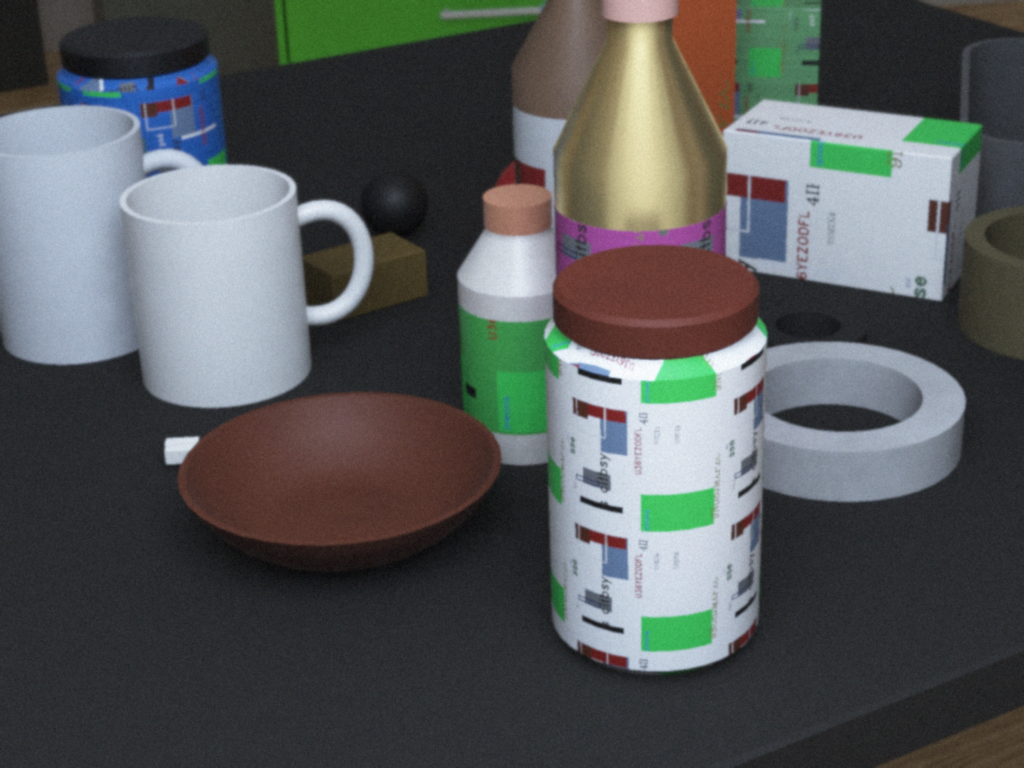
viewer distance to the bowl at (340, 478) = 814 mm
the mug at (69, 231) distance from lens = 914 mm
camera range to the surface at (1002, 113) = 1233 mm
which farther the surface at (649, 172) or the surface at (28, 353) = the surface at (28, 353)
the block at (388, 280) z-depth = 990 mm
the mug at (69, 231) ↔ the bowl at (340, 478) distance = 211 mm
